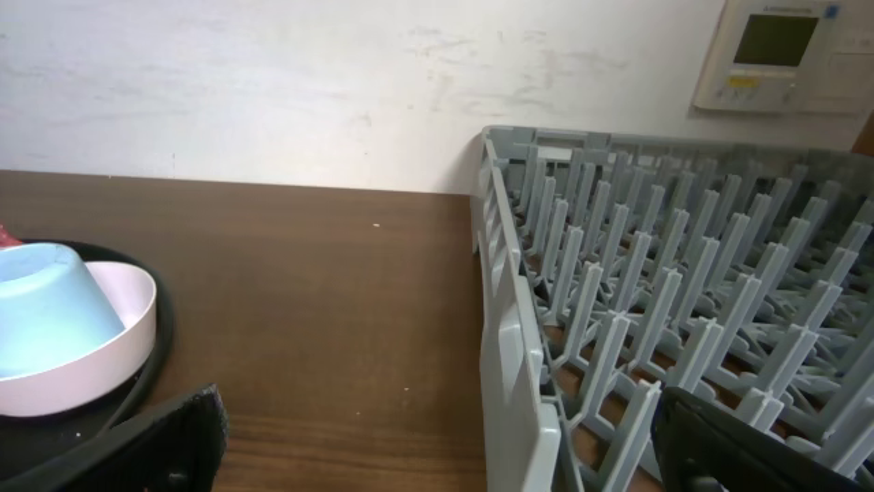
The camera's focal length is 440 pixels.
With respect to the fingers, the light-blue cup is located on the left.
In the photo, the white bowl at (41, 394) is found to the left of the gripper.
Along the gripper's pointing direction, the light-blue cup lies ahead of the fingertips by 0.149 meters.
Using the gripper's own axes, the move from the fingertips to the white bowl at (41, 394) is 0.232 meters left, 0.117 meters down and 0.126 meters forward.
